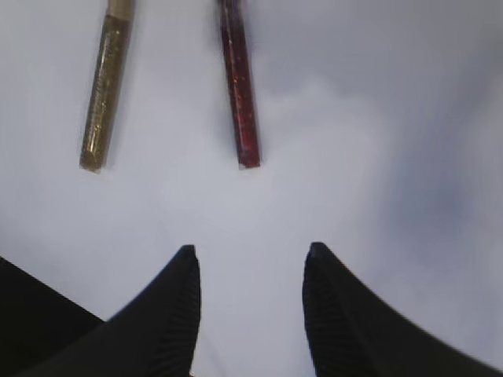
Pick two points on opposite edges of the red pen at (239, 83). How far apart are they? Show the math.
Real span ≈ 1.4 cm
Edge pixels: (228, 85), (251, 82)
Apparent span = √((251 - 228)² + (85 - 82)²) = 23 px
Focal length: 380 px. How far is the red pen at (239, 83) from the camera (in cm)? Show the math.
Distance = focal length · real span / apparent span = 380 · 1.4 / 23 = 23.1 cm
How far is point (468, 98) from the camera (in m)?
0.231
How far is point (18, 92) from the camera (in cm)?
25.6
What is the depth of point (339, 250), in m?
0.263
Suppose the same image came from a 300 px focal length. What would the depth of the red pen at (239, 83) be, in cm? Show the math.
Distance = focal length · real span / apparent span = 300 · 1.4 / 23 = 18.3 cm
